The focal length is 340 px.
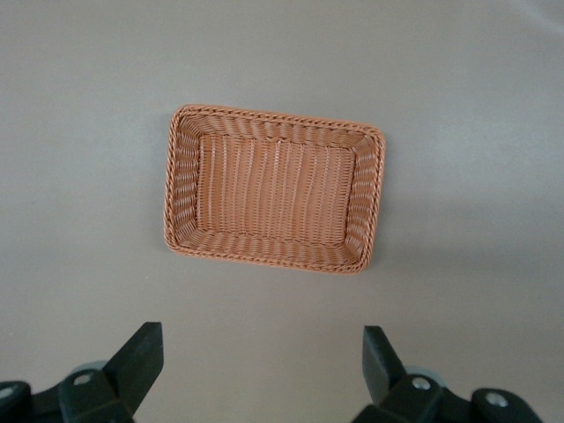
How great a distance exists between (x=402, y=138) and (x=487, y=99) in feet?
0.522

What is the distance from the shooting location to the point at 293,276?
2.047 ft

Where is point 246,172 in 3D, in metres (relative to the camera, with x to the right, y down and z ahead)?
(-0.068, -0.076, 0.603)

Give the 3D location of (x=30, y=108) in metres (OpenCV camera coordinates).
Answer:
(-0.449, -0.188, 0.597)

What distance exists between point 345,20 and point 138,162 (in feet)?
1.419

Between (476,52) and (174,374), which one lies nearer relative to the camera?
(476,52)

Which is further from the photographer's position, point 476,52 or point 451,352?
point 451,352

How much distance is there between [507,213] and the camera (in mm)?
603

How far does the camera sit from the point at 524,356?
63.3 centimetres

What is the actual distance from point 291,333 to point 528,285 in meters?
0.442

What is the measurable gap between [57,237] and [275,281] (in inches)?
16.10

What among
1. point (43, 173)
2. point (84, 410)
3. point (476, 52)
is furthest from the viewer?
point (43, 173)

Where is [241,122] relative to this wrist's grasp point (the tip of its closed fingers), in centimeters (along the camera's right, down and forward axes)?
(-5.9, -21.2, 38.7)

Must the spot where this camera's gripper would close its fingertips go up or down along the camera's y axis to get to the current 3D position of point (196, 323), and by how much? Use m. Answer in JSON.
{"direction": "down", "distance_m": 0.141}

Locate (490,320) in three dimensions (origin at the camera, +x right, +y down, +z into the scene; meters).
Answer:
(0.380, 0.194, 0.626)

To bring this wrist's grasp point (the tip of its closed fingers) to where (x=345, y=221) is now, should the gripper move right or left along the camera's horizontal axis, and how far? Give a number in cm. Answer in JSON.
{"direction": "right", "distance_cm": 11.7}

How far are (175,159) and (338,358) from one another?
462 millimetres

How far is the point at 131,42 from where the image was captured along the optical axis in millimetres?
581

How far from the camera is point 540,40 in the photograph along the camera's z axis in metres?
0.568

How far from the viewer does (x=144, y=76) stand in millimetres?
587

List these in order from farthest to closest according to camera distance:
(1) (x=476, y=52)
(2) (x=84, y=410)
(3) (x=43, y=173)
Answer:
(3) (x=43, y=173)
(1) (x=476, y=52)
(2) (x=84, y=410)

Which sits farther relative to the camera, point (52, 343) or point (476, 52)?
point (52, 343)

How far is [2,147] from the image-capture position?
1.988ft

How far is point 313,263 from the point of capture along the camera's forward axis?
0.566m

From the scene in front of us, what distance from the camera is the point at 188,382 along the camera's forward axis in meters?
0.652

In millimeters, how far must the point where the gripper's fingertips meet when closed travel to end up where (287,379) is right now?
543

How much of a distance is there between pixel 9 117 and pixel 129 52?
0.245 m
